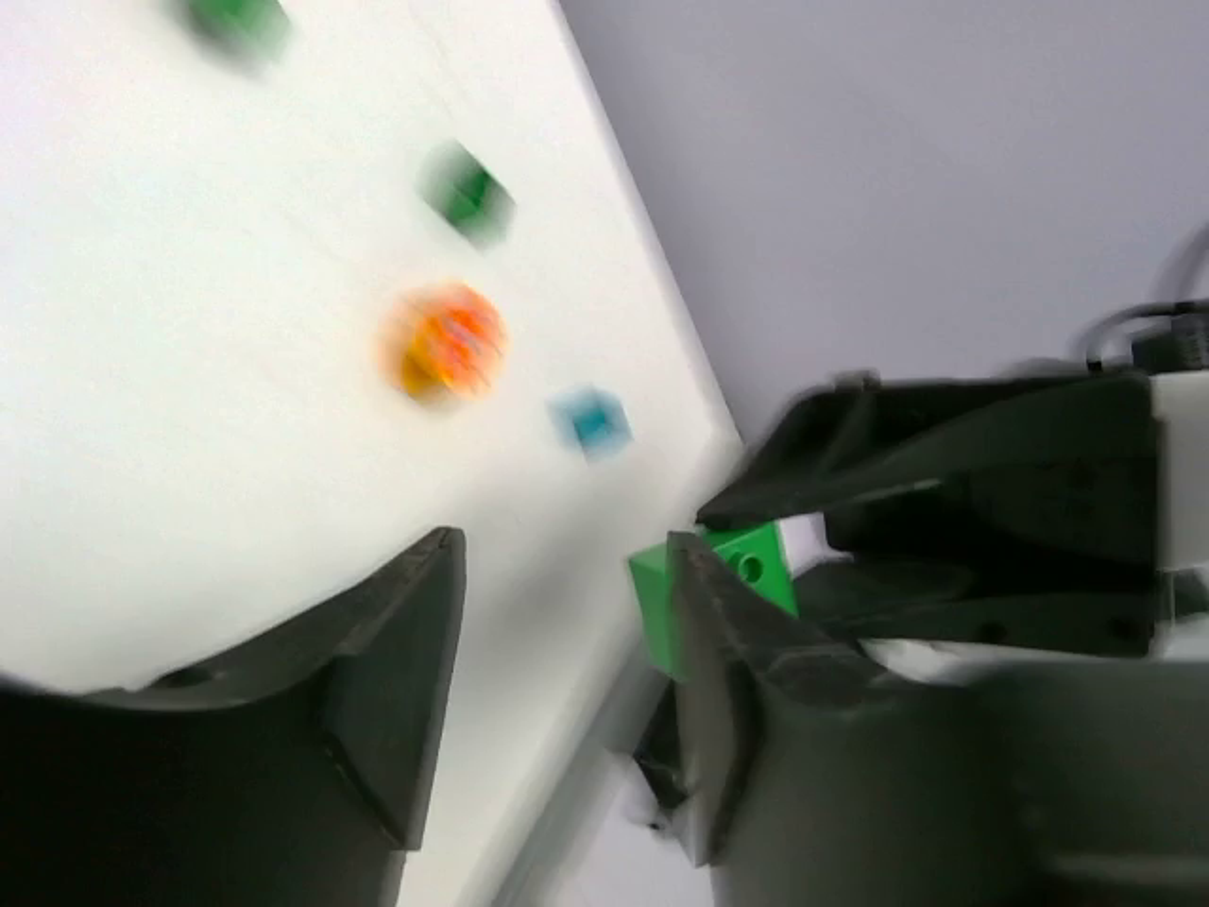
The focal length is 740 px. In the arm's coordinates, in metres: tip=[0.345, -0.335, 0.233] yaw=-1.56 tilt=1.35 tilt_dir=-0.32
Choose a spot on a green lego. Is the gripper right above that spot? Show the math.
Green lego: at (752, 556)
Where the gripper would land: (98, 600)
Gap right in the image ~ 0.067 m
Gap up in the image ~ 0.005 m
Image right, in the arm's axes = (cos(yaw), sin(yaw)) = (cos(-1.56), sin(-1.56)) = (0.011, -1.000)
Image up, in the arm's axes = (-sin(yaw), cos(yaw)) = (1.000, 0.011)
Move = gap right * image right + gap up * image up = 0.067 * (0.011, -1.000) + 0.005 * (1.000, 0.011) = (0.006, -0.067) m
Goal = tip + move = (0.345, -0.335) + (0.006, -0.067) = (0.351, -0.402) m
Length of the move = sqrt(0.006**2 + (-0.067)**2) = 0.067 m
Lined up (within 0.02 m)? 0.067 >= 0.02, so no
